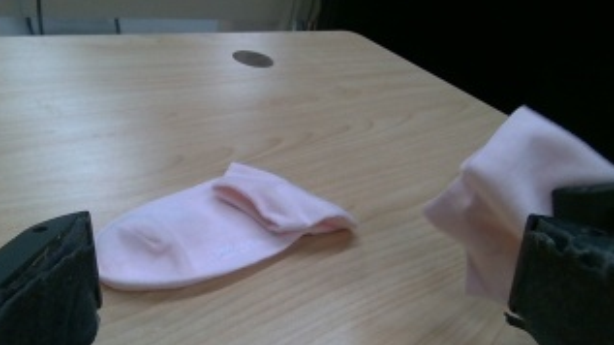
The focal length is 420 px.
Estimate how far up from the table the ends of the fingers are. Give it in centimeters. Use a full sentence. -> To bring its tips level with the table, the hand must descend 10 cm.
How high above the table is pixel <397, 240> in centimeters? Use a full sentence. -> Relative to the table, the height of pixel <397, 240> is 0 cm.
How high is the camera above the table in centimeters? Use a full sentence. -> The camera is 18 cm above the table.
